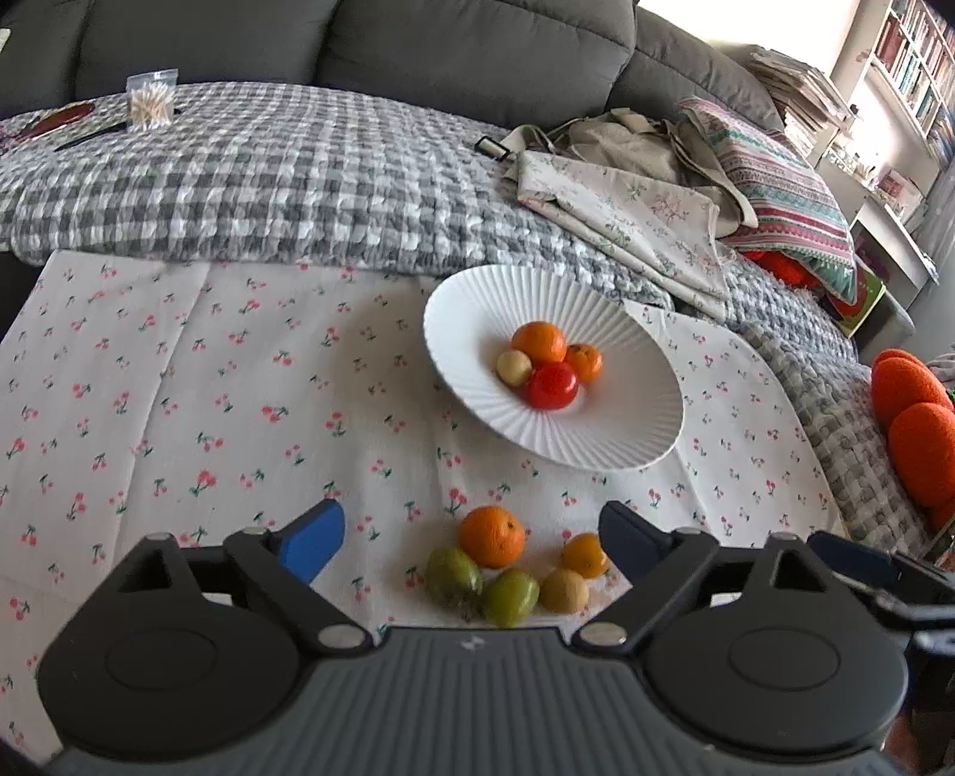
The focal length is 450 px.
To grasp the red tomato, the gripper must open about 4.0 cm.
The distance of the red tomato @ (550, 385) from the cherry-print cloth @ (178, 388) is about 26.1 cm.
